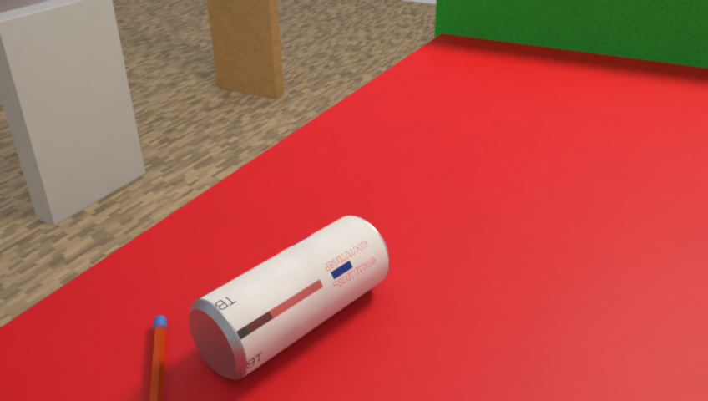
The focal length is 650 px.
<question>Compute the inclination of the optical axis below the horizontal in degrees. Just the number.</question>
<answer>30</answer>
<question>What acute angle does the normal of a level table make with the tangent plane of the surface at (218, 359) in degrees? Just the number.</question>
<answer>0</answer>
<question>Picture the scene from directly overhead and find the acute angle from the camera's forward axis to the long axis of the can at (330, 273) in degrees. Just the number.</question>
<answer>43</answer>
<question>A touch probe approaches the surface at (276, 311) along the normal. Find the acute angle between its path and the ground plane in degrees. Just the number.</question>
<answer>36</answer>
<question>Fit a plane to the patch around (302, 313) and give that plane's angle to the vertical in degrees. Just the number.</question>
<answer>13</answer>
